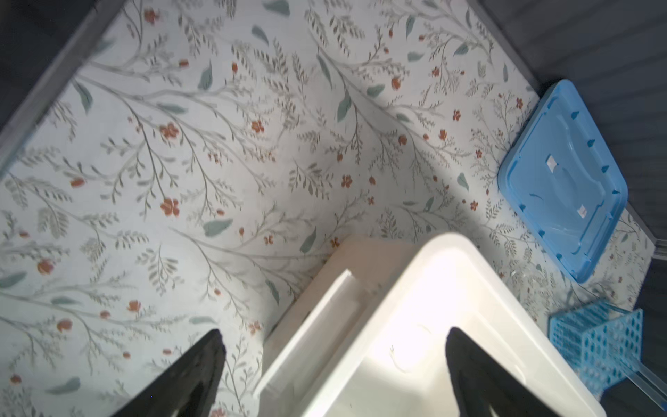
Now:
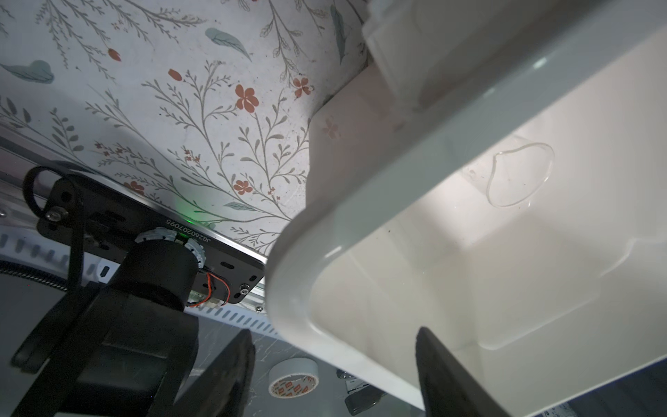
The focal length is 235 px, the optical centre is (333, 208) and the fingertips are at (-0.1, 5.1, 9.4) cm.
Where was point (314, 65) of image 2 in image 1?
[261, 312]
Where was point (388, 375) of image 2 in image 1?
out of view
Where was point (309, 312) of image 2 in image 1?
out of view
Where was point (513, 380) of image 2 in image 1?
out of view
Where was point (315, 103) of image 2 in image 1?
[265, 332]
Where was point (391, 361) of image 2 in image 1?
out of view
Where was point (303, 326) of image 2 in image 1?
out of view
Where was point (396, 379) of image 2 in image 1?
out of view
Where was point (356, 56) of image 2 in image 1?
[287, 297]
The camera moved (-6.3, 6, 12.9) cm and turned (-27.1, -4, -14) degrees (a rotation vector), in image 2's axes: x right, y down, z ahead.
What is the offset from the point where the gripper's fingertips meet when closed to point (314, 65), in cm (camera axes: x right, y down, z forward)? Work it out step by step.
Match in image 1: (261, 312)
Lens distortion: small, but non-square pixels can throw off triangulation
Estimated depth: about 18.9 cm
Right of the camera: about -1.5 cm
Down from the camera: about -10.8 cm
Offset = (right, down, depth) - fingertips = (-1.5, -10.8, 18.9) - (-0.1, 5.1, 9.4) = (-1.4, -15.9, 9.5) cm
Between the fingers? no
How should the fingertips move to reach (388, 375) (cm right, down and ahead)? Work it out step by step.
Match in image 1: out of view, so can't triangulate
Estimated depth: about 10.9 cm
Right of the camera: about 2.5 cm
Down from the camera: about 7.3 cm
Offset = (right, down, depth) - fingertips = (2.5, 7.3, 10.9) - (-0.1, 5.1, 9.4) = (2.6, 2.2, 1.5) cm
Between the fingers? no
